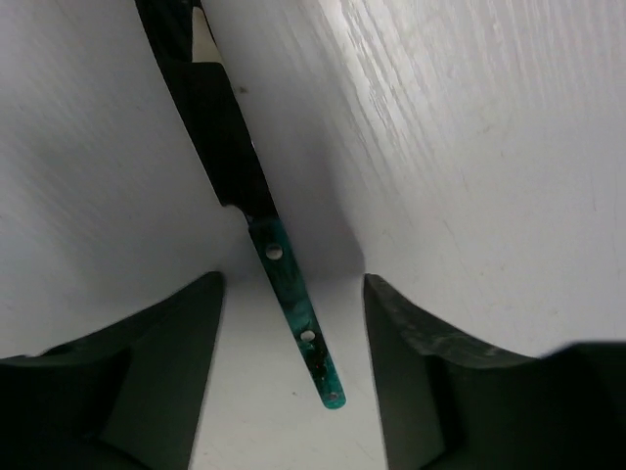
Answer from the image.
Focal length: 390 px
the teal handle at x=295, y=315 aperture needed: 1.2 cm.
